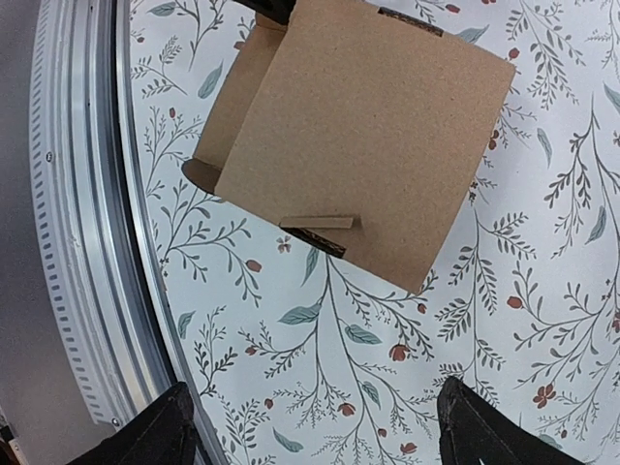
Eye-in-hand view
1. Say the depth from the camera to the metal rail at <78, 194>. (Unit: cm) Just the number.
25.1
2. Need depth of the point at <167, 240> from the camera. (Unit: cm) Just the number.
22.8
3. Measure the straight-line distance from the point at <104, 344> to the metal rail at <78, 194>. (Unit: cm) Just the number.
14.1
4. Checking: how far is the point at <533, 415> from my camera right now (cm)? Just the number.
17.3
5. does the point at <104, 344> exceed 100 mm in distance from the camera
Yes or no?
Yes.
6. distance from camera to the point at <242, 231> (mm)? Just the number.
213
